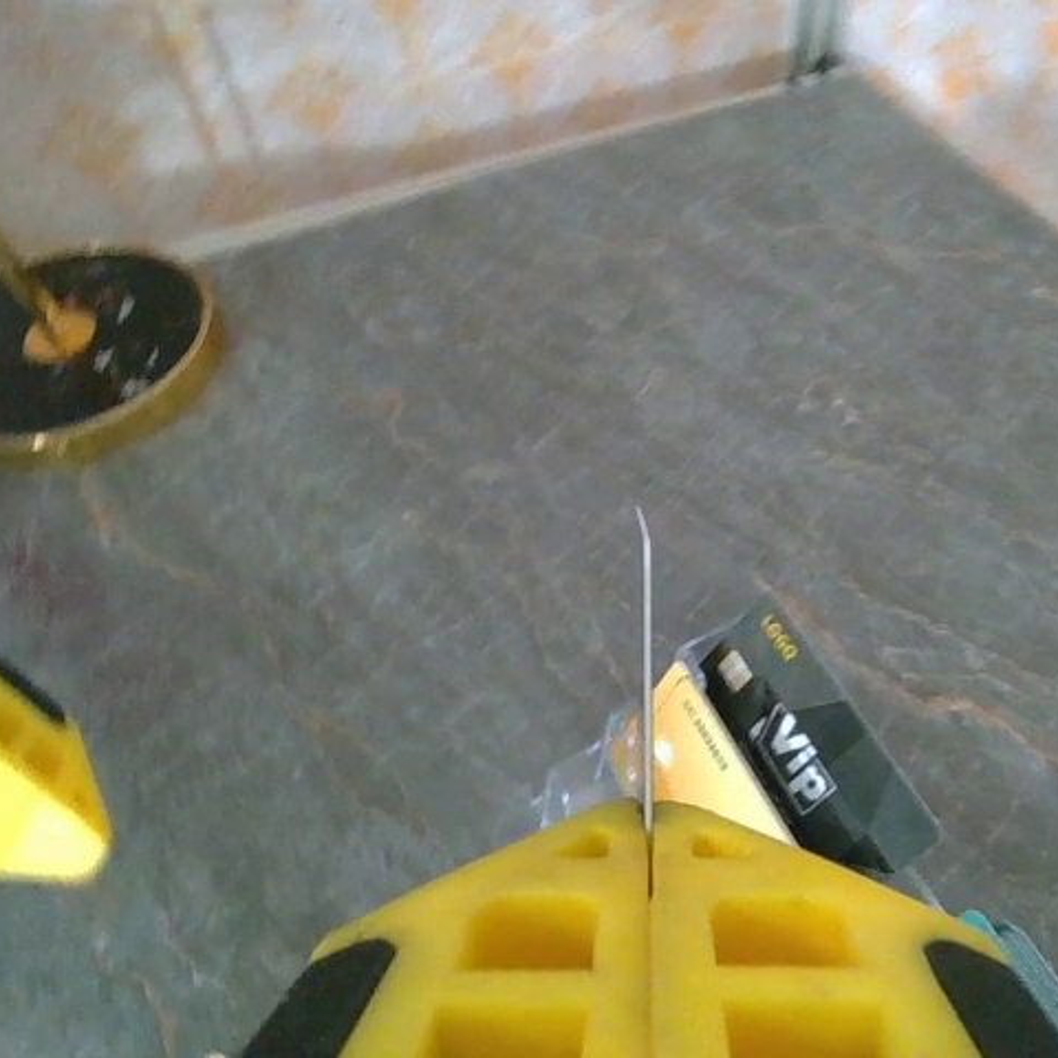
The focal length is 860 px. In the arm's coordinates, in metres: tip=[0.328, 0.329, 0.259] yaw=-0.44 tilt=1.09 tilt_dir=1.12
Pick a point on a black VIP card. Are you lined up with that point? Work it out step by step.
Black VIP card: at (814, 752)
Going straight down, the gripper lands at: (644, 1053)
Error right in the picture ≈ 0.048 m
Error up in the picture ≈ 0.068 m
Picture right, in the arm's axes = (cos(yaw), sin(yaw)) = (cos(-0.44), sin(-0.44)) = (0.905, -0.426)
Picture up, in the arm's axes = (-sin(yaw), cos(yaw)) = (0.426, 0.905)
Move = error right * picture right + error up * picture up = 0.048 * (0.905, -0.426) + 0.068 * (0.426, 0.905) = (0.072, 0.041) m
Target = tip + move = (0.328, 0.329) + (0.072, 0.041) = (0.400, 0.370) m
Distance to move = sqrt(0.072^2 + 0.041^2) = 0.083 m
Lined up (within 0.02 m)? 0.083 >= 0.02, so no
